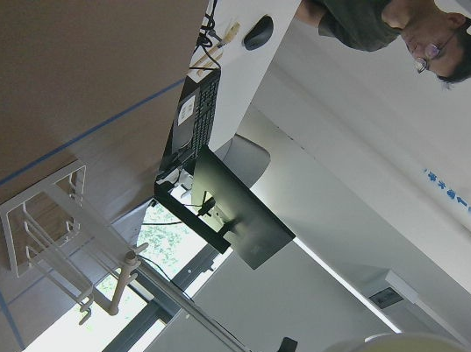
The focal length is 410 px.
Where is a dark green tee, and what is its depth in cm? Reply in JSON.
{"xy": [352, 21], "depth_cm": 142.8}
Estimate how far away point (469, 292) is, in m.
2.352
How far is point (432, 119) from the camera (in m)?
2.573
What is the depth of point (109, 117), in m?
0.603
